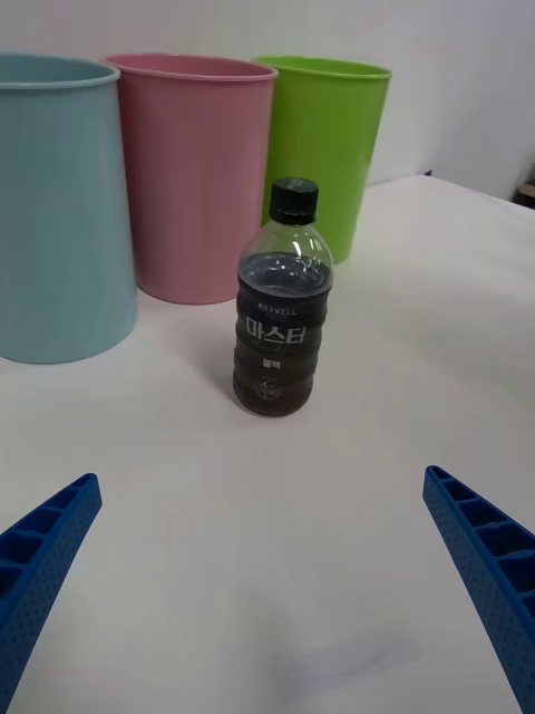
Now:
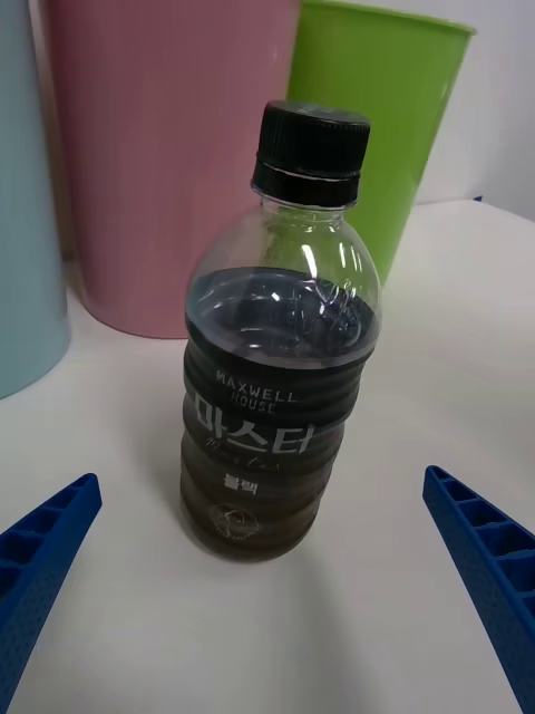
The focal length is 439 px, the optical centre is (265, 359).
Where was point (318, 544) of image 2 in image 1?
[314, 406]
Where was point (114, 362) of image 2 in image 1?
[170, 321]
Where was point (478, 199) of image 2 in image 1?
[428, 173]
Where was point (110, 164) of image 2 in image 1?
[163, 193]
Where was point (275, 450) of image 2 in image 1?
[288, 341]
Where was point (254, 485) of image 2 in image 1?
[279, 363]
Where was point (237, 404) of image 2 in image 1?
[269, 318]
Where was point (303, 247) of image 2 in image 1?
[294, 242]
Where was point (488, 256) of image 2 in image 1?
[431, 223]
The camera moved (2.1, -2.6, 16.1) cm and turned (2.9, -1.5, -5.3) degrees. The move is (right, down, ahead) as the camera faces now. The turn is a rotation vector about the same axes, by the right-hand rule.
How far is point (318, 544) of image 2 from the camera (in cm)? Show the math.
In image 1: (314, 406)
Lens distortion: small
Corrected for the turn = (314, 406) rotated by (-2.9, 1.5, 5.3) degrees = (320, 434)
Parallax in y = 434 - 544 = -110 px
Pixels from centre = 434 - 359 = 75 px
Depth = (focal length * move down - pixels from centre * move ahead) / parallax = (439 * (-2.6) - 75 * 16.1) / (-110) = (-1141.4 - 1207.5) / (-110) = -2348.9 / (-110) = 21.4 cm
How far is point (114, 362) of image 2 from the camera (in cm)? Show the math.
In image 1: (170, 321)
Lens distortion: small
Corrected for the turn = (170, 321) rotated by (-2.9, 1.5, 5.3) degrees = (185, 335)
Parallax in x = 185 - 114 = 71 px
Pixels from centre = 185 - 265 = -80 px
Depth = (focal length * move right - pixels from centre * move ahead) / parallax = (439 * 2.1 - (-80) * 16.1) / 71 = (921.9 - (-1288)) / 71 = 2209.9 / 71 = 31.1 cm
